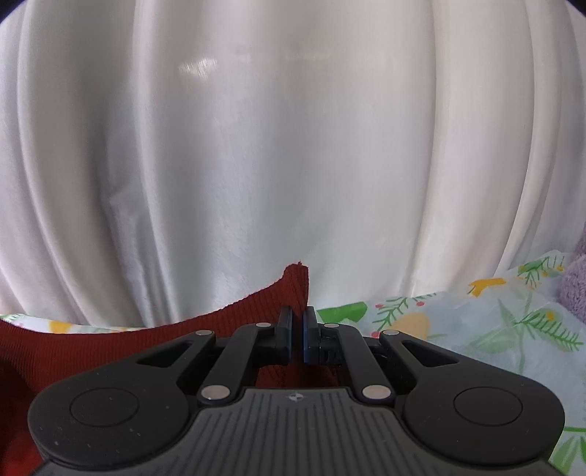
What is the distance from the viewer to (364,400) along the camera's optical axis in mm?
54

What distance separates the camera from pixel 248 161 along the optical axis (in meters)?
0.250

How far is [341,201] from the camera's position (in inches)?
11.27

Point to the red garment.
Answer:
[147, 341]

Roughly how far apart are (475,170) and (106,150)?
419mm

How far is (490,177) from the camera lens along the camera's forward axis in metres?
0.267

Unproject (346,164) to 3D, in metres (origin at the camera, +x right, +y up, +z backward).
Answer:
(0.050, 0.085, -0.264)

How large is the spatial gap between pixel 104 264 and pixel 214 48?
27.4cm

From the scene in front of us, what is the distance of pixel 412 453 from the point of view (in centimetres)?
3.7

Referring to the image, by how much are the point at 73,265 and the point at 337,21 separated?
37.9 centimetres

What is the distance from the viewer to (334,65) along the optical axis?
0.682 feet

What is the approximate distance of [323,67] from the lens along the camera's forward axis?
0.684ft

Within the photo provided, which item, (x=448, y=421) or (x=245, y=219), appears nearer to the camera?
(x=448, y=421)

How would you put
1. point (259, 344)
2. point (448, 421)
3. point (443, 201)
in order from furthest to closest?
point (443, 201)
point (259, 344)
point (448, 421)

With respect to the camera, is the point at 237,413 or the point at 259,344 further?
the point at 259,344

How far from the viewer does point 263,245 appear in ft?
1.000

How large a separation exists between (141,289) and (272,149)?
0.793ft

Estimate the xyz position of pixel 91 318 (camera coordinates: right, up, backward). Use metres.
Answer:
(-0.275, -0.092, -0.282)
